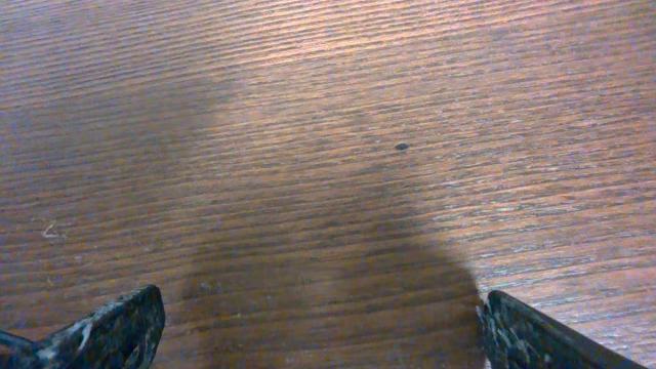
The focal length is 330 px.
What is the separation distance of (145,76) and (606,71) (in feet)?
0.558

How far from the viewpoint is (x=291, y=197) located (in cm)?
11.3

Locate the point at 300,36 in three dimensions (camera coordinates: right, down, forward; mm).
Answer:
(-9, -57, 129)

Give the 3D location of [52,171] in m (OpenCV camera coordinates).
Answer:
(-0.100, -0.004, 0.121)

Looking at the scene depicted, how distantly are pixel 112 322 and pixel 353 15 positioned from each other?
0.126 m

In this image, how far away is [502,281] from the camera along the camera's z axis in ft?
0.334

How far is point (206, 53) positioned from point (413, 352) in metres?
0.128

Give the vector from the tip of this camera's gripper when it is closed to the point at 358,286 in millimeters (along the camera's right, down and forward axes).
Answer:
(11, -3, 9)

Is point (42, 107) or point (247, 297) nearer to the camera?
point (247, 297)

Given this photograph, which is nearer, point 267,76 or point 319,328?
point 319,328

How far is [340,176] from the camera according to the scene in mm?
113

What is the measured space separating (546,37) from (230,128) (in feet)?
0.397

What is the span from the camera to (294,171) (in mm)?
115

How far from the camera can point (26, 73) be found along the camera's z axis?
13.3 centimetres

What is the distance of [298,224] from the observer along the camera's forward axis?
0.362 feet

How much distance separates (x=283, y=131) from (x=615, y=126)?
4.46 inches

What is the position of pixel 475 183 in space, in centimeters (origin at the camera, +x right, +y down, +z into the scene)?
(5.0, 0.0, 11.0)

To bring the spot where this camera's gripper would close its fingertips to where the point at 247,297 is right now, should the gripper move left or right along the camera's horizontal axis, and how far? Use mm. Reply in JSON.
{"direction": "left", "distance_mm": 24}

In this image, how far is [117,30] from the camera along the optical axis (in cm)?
13.5

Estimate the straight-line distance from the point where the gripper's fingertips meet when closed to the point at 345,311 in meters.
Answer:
0.011

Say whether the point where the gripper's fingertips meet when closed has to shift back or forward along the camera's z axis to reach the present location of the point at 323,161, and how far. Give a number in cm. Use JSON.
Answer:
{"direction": "forward", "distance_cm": 2.0}

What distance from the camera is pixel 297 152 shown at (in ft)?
0.383

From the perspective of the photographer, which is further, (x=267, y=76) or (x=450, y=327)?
(x=267, y=76)

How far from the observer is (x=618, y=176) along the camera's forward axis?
0.107 m

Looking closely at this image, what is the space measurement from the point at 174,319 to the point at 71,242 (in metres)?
0.047
